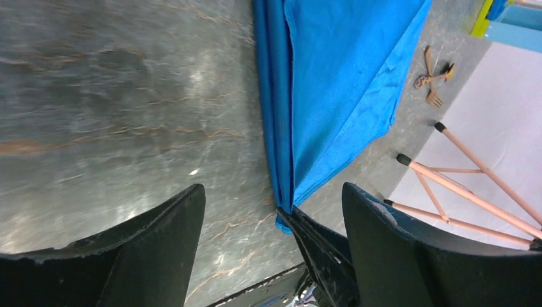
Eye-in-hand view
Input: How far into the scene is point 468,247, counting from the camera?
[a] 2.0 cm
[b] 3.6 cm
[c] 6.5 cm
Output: c
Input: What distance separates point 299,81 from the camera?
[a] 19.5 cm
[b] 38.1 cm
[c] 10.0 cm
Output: a
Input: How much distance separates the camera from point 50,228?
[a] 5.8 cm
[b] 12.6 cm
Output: b
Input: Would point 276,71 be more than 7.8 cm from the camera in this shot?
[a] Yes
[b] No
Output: a
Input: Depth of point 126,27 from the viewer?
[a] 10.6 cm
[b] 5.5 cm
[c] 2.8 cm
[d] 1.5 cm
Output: a
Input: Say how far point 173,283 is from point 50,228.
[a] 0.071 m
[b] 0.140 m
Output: a
